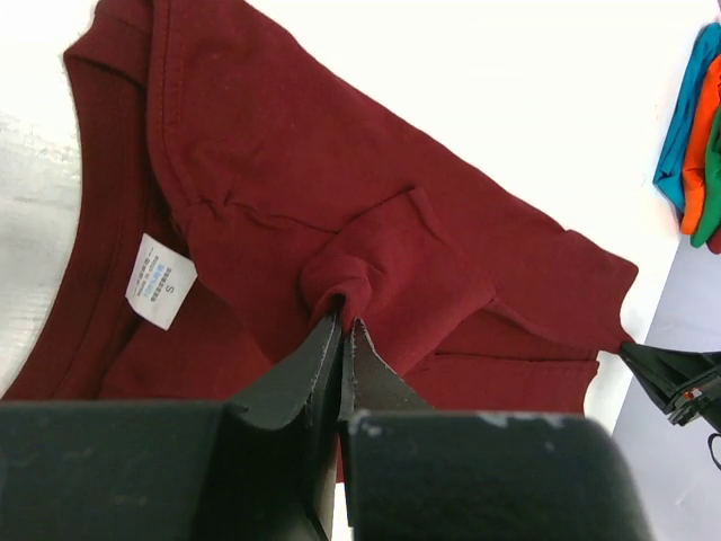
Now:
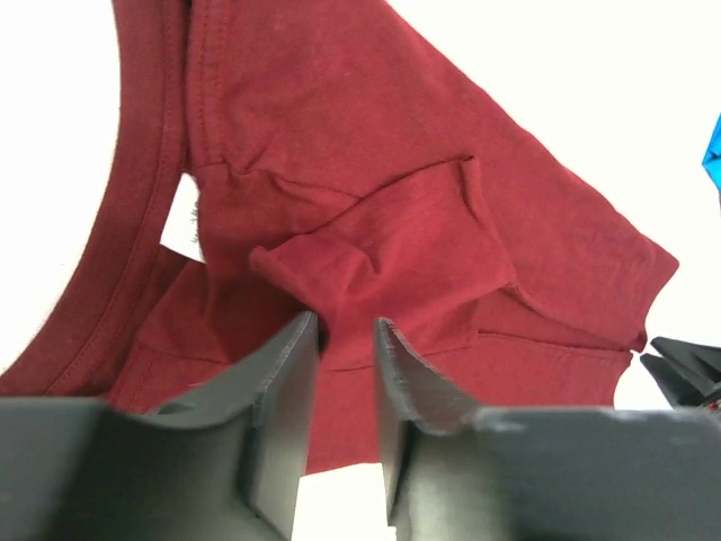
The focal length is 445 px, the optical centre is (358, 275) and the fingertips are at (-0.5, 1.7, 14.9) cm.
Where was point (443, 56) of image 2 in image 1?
[379, 105]
